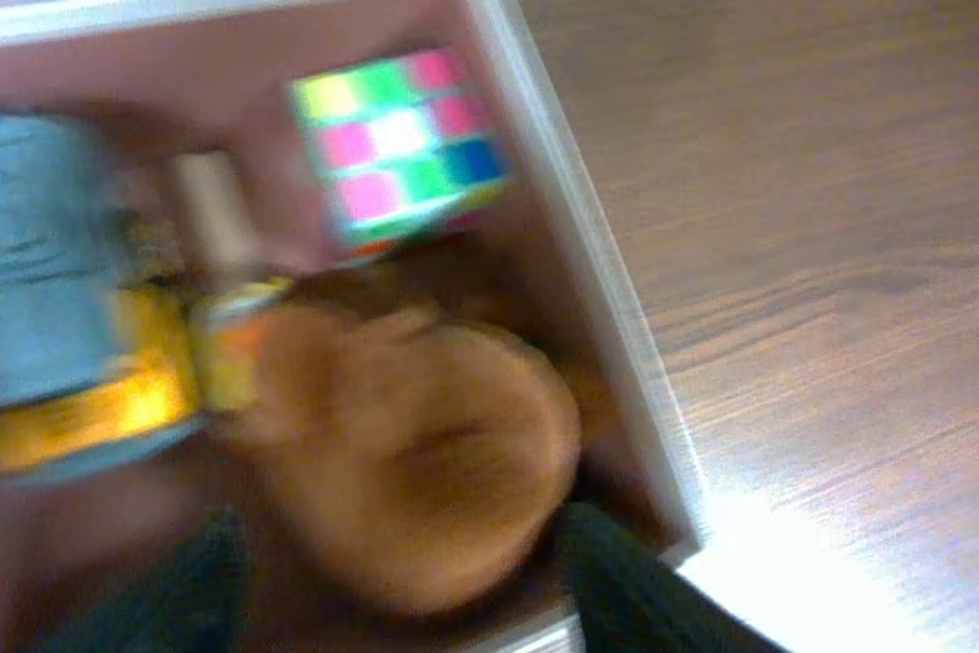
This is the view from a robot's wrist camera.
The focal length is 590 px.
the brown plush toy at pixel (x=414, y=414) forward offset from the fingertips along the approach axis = 6.7 cm
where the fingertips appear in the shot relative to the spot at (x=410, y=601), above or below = above
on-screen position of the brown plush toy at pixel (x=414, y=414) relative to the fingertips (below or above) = above
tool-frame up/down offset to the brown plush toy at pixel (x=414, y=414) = down 2.2 cm
